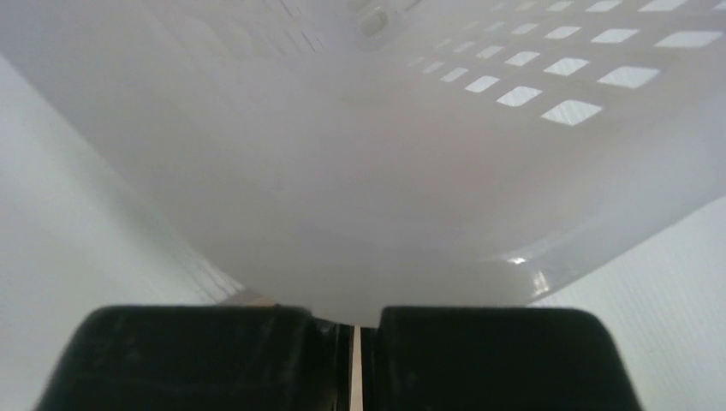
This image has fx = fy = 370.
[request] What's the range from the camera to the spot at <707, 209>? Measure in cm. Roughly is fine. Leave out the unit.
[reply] 18
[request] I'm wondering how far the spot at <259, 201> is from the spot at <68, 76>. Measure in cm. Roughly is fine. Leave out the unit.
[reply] 8
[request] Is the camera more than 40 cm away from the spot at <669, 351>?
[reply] No
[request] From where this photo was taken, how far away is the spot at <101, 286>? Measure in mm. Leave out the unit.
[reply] 153
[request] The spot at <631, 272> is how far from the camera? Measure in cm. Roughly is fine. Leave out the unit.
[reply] 18
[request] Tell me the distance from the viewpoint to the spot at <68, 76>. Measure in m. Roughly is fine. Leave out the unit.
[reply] 0.13
